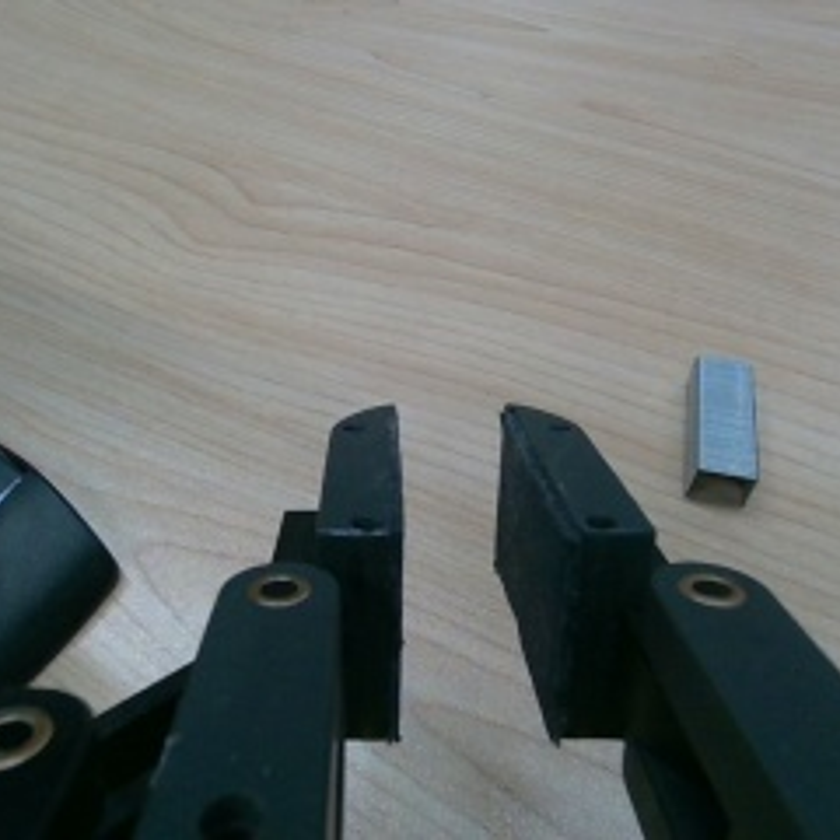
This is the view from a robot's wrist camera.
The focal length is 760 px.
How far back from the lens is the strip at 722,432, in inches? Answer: approximately 6.4 in
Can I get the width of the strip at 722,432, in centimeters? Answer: approximately 1.4 cm
